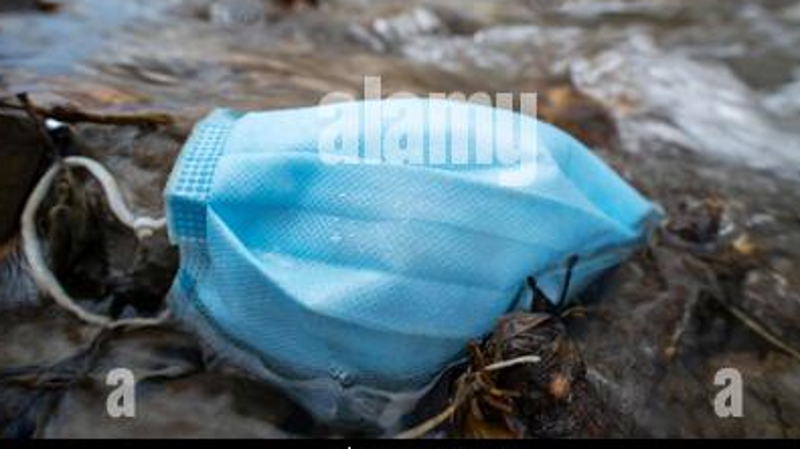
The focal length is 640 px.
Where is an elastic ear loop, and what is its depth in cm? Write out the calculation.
Location: (45, 270)
Edges: (63, 158), (102, 326)
Size in pixels = sqrt((102 - 63)^2 + (326 - 158)^2) = 172 px
Physical size: about 6.3 cm
Distance from the camera = focal length * physical size / size in pixels = 640 * 6.3 / 172 = 23.4 cm
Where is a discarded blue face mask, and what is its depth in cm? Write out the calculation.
Location: (381, 237)
Edges: (183, 261), (645, 201)
Size in pixels = sqrt((645 - 183)^2 + (261 - 201)^2) = 466 px
Physical size: about 15.4 cm
Distance from the camera = focal length * physical size / size in pixels = 640 * 15.4 / 466 = 21.2 cm
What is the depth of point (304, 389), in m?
0.212
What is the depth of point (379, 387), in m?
0.213
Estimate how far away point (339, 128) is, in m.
0.222
